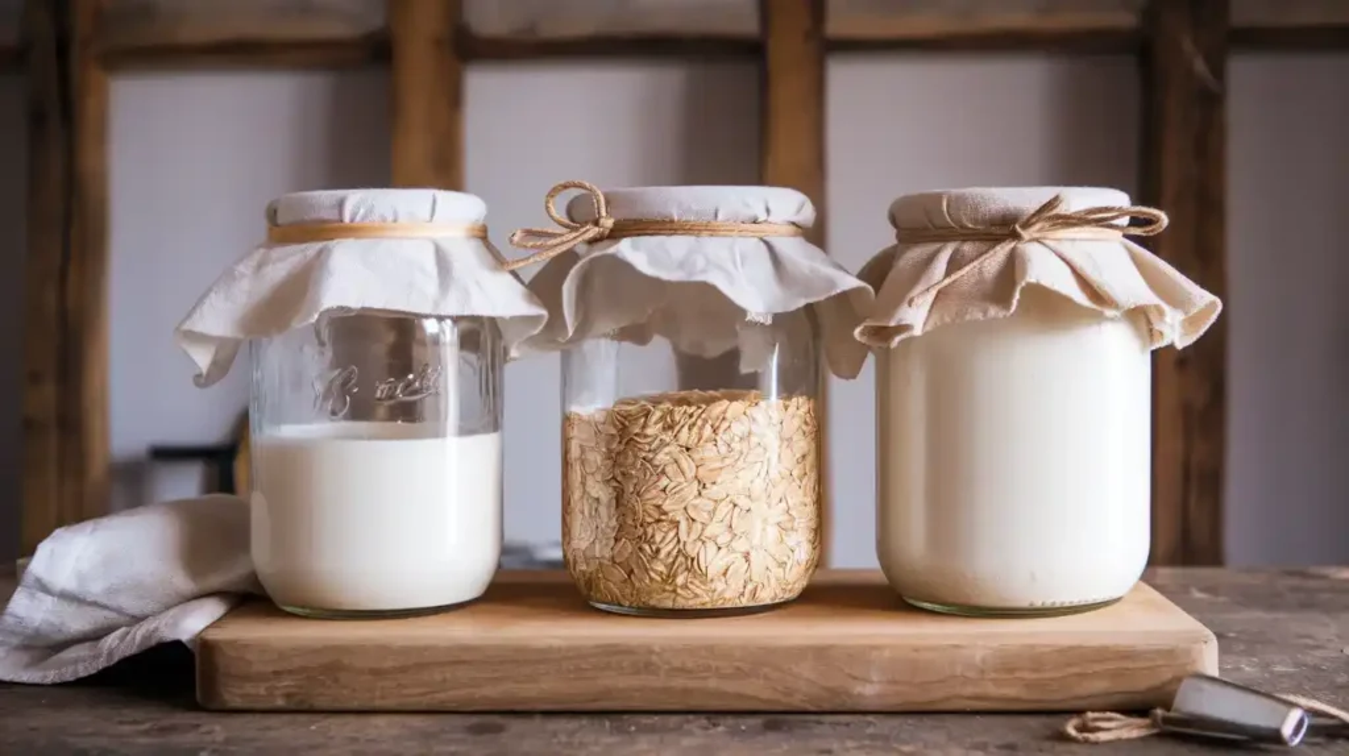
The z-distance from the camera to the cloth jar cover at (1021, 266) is 71.1 centimeters.
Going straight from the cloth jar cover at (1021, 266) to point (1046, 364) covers 4.2 centimeters.
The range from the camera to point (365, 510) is 72.8 centimeters.
